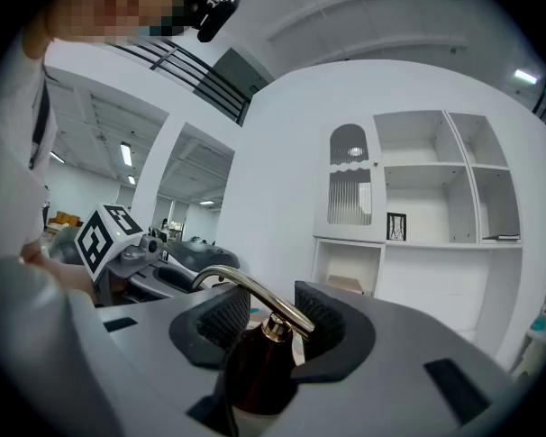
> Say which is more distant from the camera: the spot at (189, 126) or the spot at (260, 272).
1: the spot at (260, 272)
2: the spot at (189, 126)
2
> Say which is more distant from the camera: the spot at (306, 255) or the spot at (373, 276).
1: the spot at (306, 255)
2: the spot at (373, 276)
1
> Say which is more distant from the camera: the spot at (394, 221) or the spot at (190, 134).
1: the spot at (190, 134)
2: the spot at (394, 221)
1
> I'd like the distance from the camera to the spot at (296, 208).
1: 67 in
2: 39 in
2
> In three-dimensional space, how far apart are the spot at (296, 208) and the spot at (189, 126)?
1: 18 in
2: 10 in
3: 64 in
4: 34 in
3
